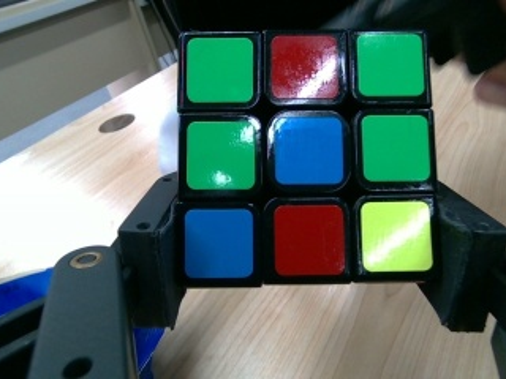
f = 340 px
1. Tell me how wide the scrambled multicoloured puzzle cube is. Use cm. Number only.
5.9
